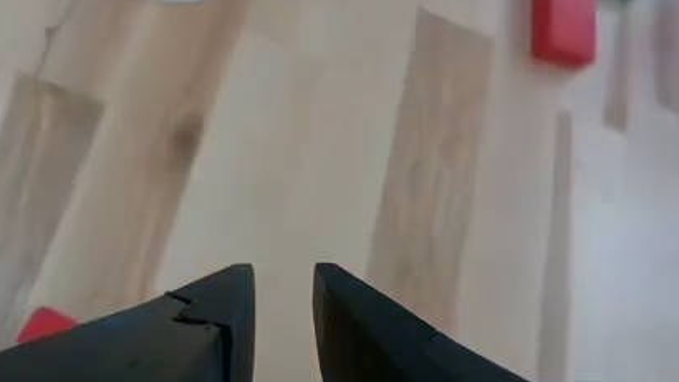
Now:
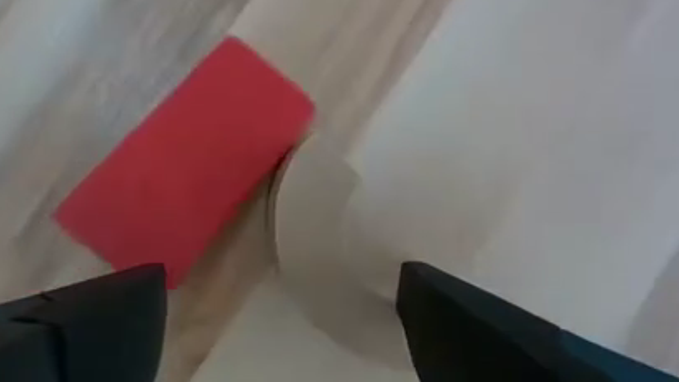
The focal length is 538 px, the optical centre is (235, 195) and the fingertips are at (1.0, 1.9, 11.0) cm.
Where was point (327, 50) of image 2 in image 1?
[97, 295]
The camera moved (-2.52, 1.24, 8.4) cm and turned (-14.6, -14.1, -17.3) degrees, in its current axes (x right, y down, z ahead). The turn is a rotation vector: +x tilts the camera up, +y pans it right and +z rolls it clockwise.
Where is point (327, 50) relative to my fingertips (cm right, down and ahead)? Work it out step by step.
In image 1: (97, 295)
Lens distortion: small
Without the rotation = (97, 295) rotated by (14.6, 14.1, 17.3) degrees = (229, 133)
Shift in x = 229 − 327 = -98 px
Pixels from centre = 229 − 235 = -6 px
Depth = (focal length × move right − pixels from centre × move ahead) ÷ shift = (538 × (-2.52) − (-6) × 8.4) ÷ (-98) = (-1355.76 − (-50.4)) ÷ (-98) = -1305.36 ÷ (-98) = 13.3 cm
Right of the camera = (x − centre x) × depth ÷ focal length = (327 − 235) × 13.3 ÷ 538 = 2.3 cm
Down from the camera = (y − centre y) × depth ÷ focal length = (50 − 195) × 13.3 ÷ 538 = -3.6 cm
Offset = (right, down, depth) − fingertips = (2.3, -3.6, 13.3) − (1.0, 1.9, 11.0) = (1.3, -5.5, 2.3) cm
Is that point where the fingertips would close? no
